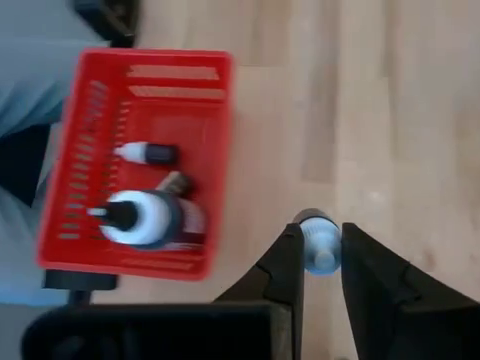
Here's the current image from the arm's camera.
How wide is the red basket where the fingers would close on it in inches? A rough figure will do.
4 inches.
